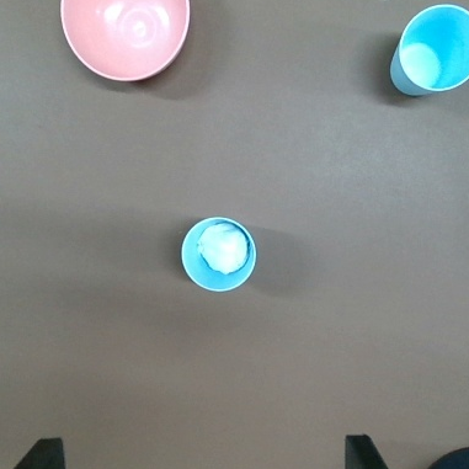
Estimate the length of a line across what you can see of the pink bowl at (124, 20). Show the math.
Physical span ≈ 13.4 cm
Opposite edges: (63, 26), (187, 26)
Span in the image = 187 − 63 = 124 px
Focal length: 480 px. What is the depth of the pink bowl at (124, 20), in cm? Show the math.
Distance from the camera = focal length × physical span ÷ span in the image = 480 × 13.4 ÷ 124 = 51.9 cm
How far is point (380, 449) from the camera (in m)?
0.607
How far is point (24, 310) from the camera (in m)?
0.616
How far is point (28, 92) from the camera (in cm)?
56.7
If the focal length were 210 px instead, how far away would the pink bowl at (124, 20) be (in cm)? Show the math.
Distance from the camera = focal length × physical span ÷ span in the image = 210 × 13.4 ÷ 124 = 22.7 cm
